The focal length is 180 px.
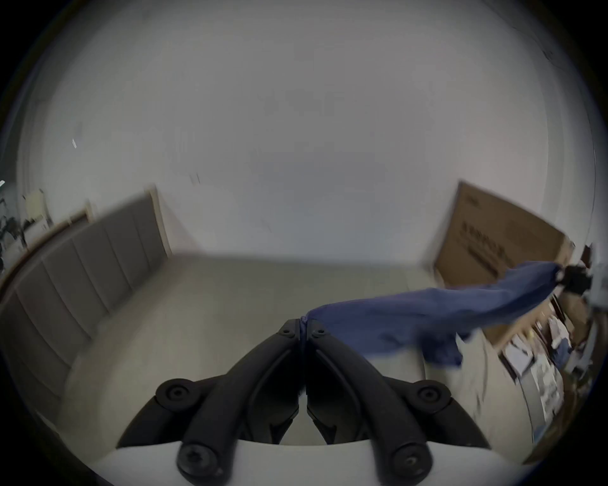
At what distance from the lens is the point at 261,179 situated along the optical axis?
682mm

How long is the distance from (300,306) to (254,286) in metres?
0.195

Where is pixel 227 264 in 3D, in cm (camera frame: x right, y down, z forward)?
(-34.8, 9.5, 76.7)

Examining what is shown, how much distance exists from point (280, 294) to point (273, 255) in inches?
10.23

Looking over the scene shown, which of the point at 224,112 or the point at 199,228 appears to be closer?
the point at 224,112

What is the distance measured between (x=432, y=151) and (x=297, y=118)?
0.584 meters

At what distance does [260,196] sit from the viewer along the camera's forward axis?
71.4cm

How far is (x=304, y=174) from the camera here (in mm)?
670

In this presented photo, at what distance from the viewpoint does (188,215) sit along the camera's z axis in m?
0.754

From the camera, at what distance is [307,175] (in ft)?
2.206

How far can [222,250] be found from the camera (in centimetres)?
83.9

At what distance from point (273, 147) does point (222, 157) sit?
0.709 ft

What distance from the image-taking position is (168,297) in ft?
1.773

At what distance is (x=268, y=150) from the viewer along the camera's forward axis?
629mm

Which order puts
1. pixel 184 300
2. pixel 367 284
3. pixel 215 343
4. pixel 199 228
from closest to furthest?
1. pixel 215 343
2. pixel 184 300
3. pixel 367 284
4. pixel 199 228

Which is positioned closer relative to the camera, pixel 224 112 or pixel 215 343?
pixel 215 343

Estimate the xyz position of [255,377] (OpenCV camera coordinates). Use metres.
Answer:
(-0.019, 0.052, 0.055)

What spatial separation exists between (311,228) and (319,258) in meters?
0.159

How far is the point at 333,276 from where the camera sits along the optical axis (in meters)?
0.736

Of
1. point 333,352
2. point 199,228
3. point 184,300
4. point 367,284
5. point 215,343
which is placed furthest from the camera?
point 199,228

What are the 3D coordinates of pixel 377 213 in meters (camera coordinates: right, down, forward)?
(0.317, -0.132, 0.733)

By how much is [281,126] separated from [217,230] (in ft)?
1.771

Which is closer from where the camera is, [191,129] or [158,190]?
[191,129]
